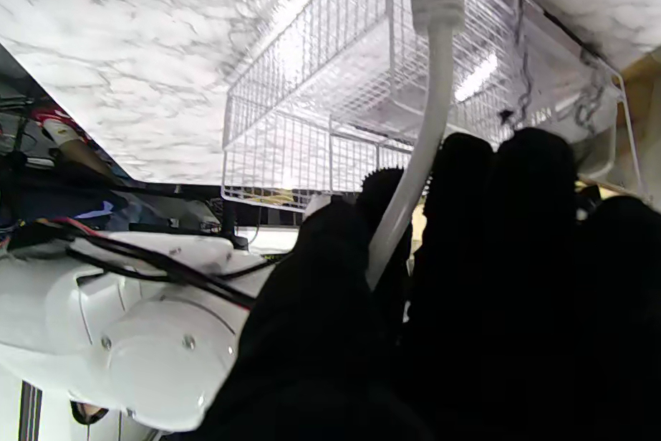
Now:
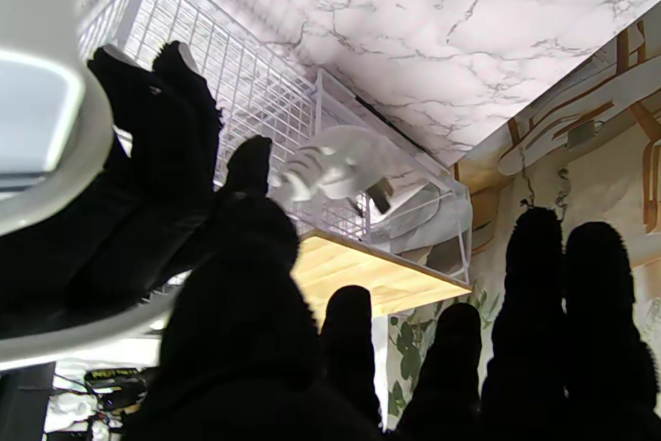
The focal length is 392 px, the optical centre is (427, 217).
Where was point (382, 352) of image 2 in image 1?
hidden
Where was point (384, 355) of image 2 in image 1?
hidden
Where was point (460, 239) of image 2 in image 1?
[603, 137]
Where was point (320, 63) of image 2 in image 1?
out of view
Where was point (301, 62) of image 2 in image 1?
out of view
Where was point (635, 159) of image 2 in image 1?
out of view
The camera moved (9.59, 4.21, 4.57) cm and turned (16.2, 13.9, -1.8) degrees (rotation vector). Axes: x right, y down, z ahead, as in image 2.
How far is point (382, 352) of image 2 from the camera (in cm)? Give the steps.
In image 1: hidden, so can't triangulate
Depth ≈ 100.8 cm
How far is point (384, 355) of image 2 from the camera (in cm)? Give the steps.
In image 1: hidden, so can't triangulate
Depth ≈ 100.3 cm
